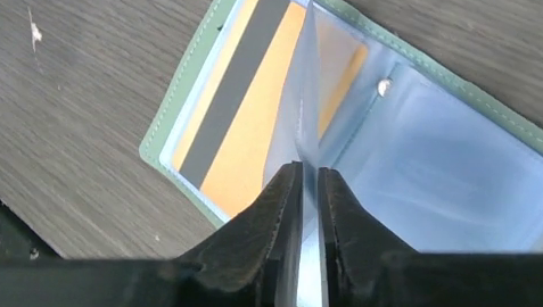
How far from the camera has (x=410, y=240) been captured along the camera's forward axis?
0.532ft

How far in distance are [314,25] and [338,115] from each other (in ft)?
0.110

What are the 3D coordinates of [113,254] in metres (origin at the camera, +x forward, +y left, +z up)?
(0.251, 0.076, -0.049)

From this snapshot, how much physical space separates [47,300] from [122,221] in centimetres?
21.9

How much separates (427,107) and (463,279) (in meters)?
0.130

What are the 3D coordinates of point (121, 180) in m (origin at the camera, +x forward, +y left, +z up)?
(0.243, 0.071, -0.012)

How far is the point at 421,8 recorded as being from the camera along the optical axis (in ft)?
0.520

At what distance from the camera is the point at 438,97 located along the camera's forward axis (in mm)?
153

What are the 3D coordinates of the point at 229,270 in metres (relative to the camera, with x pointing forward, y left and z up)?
(0.075, 0.006, -0.017)

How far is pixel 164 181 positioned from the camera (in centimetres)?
22.8

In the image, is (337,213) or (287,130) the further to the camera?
(287,130)

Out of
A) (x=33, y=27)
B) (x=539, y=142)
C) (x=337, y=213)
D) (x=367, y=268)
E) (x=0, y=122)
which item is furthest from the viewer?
(x=0, y=122)

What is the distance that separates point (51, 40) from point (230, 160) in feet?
0.432

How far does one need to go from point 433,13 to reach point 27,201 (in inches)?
9.37

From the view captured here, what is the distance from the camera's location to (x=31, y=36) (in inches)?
10.63

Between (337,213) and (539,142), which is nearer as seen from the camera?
(337,213)

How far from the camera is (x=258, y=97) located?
18.7 centimetres

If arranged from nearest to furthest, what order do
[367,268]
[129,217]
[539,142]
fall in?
[367,268] → [539,142] → [129,217]

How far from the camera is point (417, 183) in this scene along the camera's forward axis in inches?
6.24

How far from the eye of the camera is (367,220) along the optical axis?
0.100 metres

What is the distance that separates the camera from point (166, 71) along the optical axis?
0.725ft

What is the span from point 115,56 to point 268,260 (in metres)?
0.183

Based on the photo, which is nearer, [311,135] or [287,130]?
[311,135]
